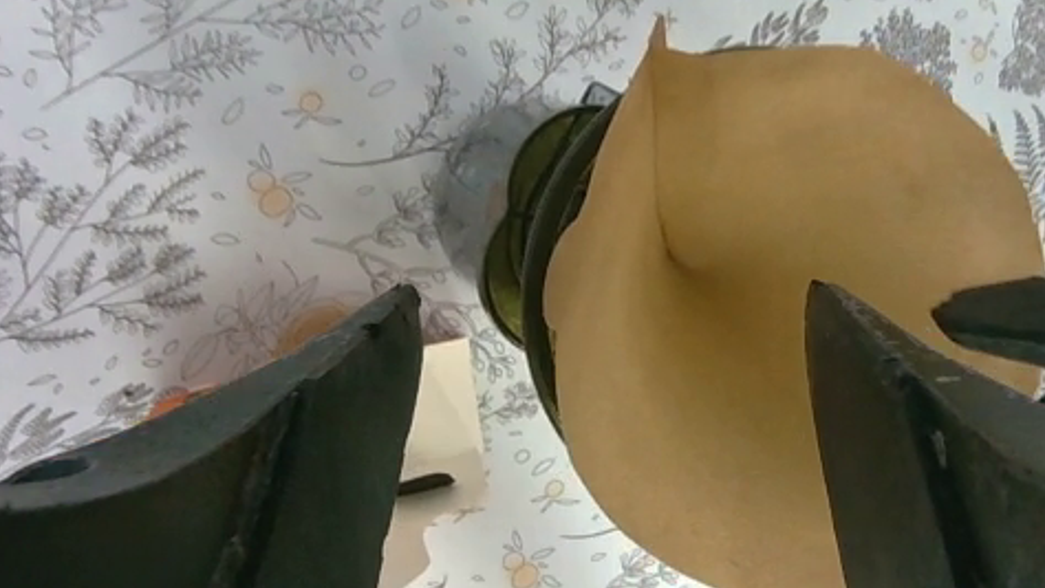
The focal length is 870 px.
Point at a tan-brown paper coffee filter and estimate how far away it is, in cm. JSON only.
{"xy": [757, 170], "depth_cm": 18.1}
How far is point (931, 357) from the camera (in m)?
0.11
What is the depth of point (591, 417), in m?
0.15
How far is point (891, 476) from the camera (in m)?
0.10
